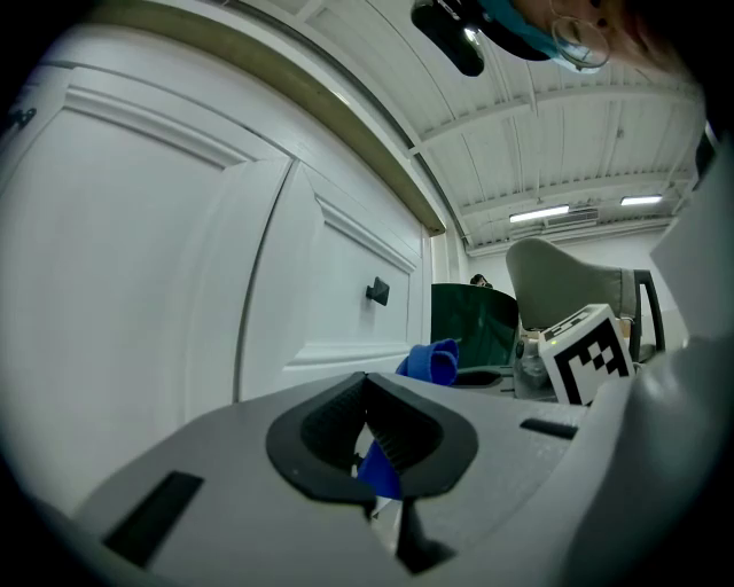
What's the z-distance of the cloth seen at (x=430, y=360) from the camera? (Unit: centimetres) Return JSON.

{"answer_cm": 12.2}

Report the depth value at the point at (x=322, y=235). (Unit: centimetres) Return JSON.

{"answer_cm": 17.3}

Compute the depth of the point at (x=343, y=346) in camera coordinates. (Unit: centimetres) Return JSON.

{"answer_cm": 18.1}

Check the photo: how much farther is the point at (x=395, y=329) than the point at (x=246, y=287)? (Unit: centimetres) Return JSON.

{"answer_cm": 15.6}

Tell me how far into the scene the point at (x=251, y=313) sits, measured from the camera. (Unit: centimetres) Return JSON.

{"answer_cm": 11.2}

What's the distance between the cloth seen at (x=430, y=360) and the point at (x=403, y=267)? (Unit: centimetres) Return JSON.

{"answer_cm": 20.0}

